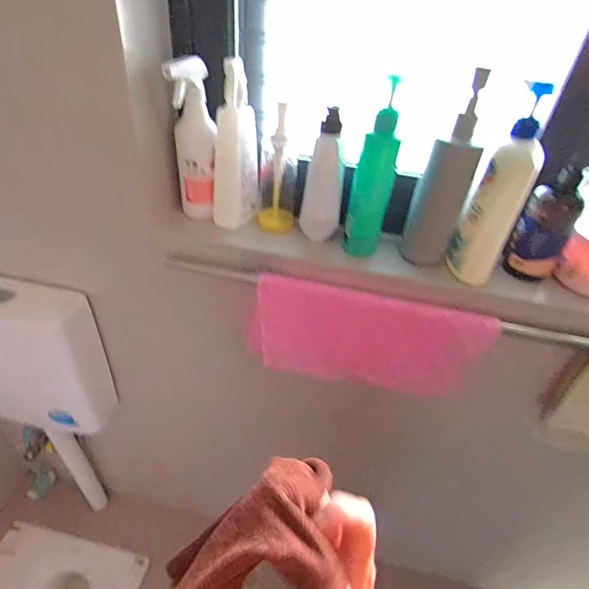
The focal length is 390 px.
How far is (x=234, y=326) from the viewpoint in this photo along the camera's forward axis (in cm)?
70.4

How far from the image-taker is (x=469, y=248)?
588 millimetres

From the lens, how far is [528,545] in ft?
3.43

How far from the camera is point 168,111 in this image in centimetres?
59.3

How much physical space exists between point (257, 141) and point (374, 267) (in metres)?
0.27

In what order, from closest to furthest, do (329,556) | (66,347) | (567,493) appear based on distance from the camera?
(329,556), (66,347), (567,493)

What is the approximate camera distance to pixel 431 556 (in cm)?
118.2

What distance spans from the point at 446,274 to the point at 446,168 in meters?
0.16

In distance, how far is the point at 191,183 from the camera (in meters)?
0.64

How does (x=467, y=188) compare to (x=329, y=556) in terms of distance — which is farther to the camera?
(x=467, y=188)

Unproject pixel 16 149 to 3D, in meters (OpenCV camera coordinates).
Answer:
(-0.516, -0.269, 0.725)

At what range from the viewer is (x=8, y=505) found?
1222mm

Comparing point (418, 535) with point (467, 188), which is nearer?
point (467, 188)

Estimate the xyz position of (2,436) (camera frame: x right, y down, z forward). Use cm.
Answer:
(-92.9, 45.2, 124.0)

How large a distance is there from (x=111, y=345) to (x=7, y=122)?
0.47 meters

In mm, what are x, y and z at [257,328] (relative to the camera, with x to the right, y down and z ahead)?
(-64, 60, 682)

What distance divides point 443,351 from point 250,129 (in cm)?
46.2

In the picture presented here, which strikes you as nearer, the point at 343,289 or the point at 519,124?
the point at 519,124

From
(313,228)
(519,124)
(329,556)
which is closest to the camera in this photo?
(329,556)

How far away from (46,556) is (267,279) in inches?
50.29

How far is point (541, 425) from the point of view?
2.393 feet

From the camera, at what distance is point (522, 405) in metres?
0.71

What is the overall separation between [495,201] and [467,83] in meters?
0.16
